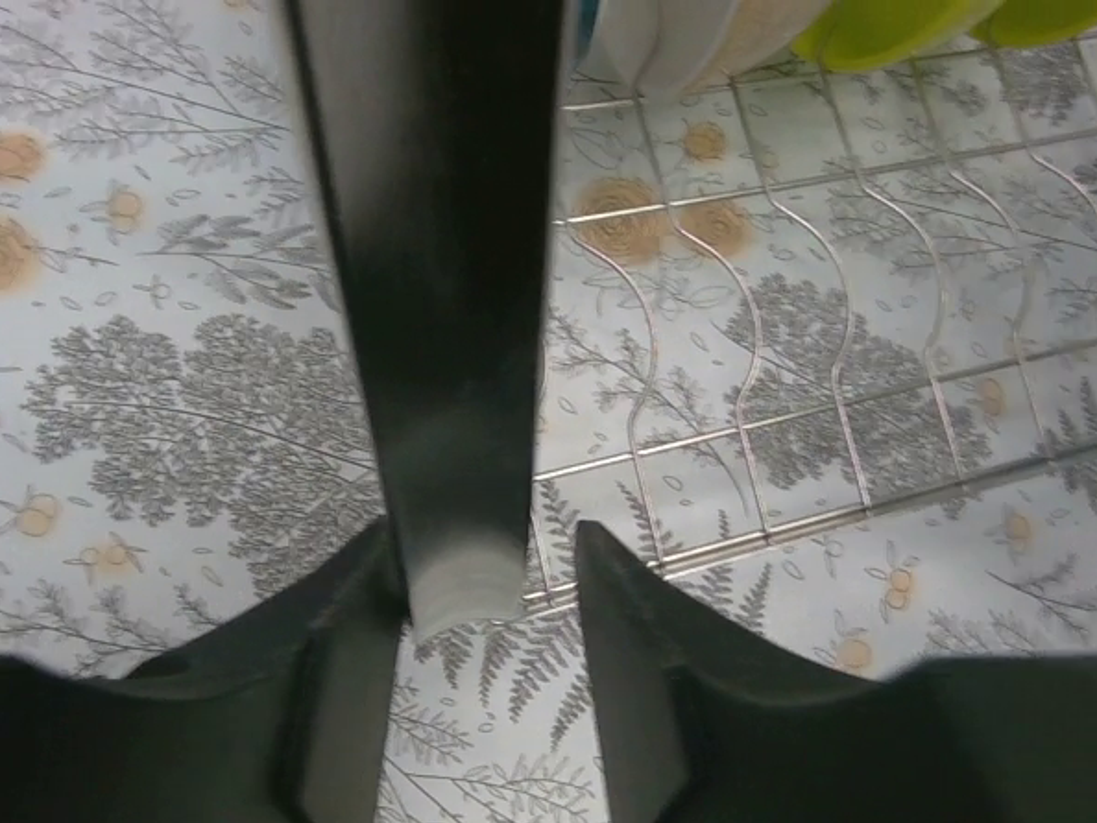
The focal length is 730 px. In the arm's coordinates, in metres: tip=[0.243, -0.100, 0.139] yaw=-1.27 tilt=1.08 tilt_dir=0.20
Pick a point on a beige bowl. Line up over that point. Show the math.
Beige bowl: pixel (756, 41)
Where the gripper would land: (490, 537)
Offset right in the picture ≈ 0.081 m
Offset up in the picture ≈ 0.148 m
Picture right, in the arm's axes = (cos(yaw), sin(yaw)) = (cos(-1.27), sin(-1.27)) = (0.296, -0.955)
Picture up, in the arm's axes = (-sin(yaw), cos(yaw)) = (0.955, 0.296)
Move = offset right × picture right + offset up × picture up = 0.081 × (0.296, -0.955) + 0.148 × (0.955, 0.296) = (0.165, -0.034) m
Goal = tip + move = (0.243, -0.100) + (0.165, -0.034) = (0.408, -0.134) m
Length of the move = √(0.165² + (-0.034)²) = 0.168 m
Lined up before moving (within 0.02 m)? 0.168 ≥ 0.02, so no
